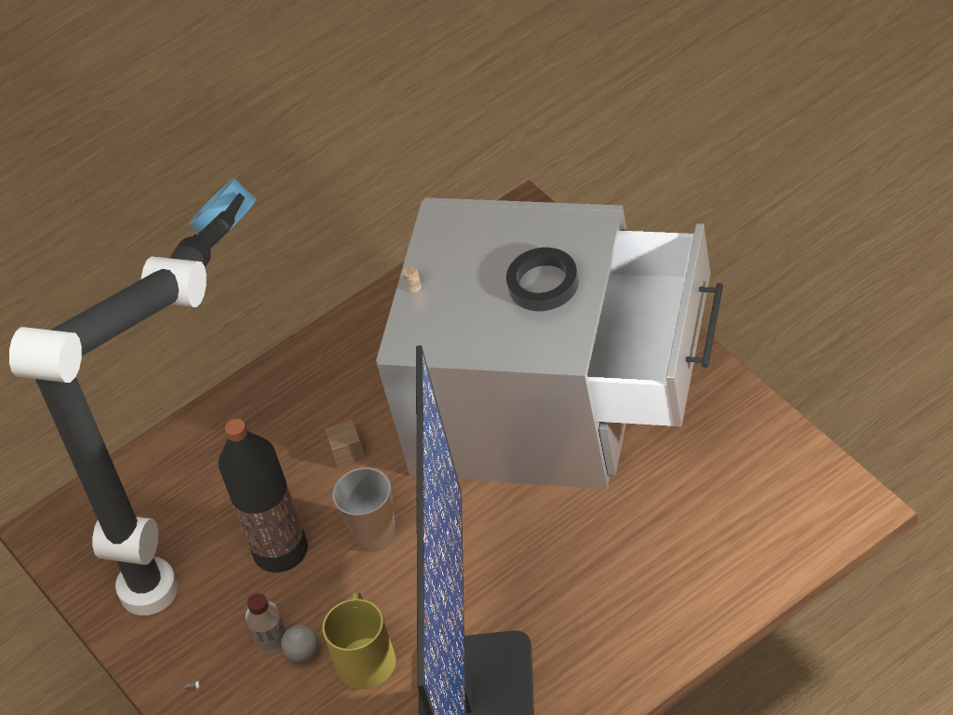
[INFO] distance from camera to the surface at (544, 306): 3.88 meters
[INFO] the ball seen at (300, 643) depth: 3.85 meters
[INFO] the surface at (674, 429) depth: 4.06 meters
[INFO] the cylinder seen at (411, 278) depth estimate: 3.93 meters
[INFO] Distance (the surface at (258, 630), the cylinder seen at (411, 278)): 0.58 meters
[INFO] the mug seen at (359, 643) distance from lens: 3.89 meters
